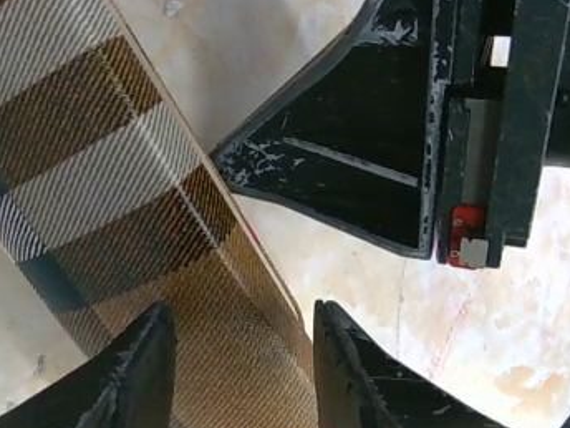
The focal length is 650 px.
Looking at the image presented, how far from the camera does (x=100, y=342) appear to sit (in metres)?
0.153

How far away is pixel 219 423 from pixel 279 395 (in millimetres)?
17

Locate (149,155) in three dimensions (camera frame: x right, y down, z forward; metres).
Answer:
(-0.028, -0.012, 0.135)

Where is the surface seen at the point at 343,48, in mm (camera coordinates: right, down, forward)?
(15, -43, 172)

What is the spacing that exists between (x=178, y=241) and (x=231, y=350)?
1.11 inches

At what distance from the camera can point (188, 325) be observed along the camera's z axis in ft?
0.476

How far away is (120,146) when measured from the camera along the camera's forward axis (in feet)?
0.441

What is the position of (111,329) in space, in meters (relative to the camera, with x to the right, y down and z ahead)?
(-0.041, 0.027, 0.150)

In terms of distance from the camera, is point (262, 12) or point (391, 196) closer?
point (391, 196)

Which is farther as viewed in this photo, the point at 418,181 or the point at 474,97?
the point at 418,181

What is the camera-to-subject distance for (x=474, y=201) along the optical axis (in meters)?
0.165

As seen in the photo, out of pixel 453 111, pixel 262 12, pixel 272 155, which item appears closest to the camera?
pixel 453 111

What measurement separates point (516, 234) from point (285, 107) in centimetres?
7.2

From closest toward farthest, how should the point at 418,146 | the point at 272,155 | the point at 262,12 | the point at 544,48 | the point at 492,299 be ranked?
the point at 544,48 → the point at 418,146 → the point at 272,155 → the point at 262,12 → the point at 492,299

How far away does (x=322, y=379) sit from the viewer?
126 mm

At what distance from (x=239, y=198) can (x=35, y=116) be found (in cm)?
10.7

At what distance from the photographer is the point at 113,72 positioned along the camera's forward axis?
5.16 inches

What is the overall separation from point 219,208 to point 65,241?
0.118 feet

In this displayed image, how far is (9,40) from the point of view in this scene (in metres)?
0.130

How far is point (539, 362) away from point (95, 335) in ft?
0.810

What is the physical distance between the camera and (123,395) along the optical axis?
9.0 cm

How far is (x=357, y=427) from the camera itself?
0.088m

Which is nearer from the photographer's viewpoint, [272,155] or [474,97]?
[474,97]
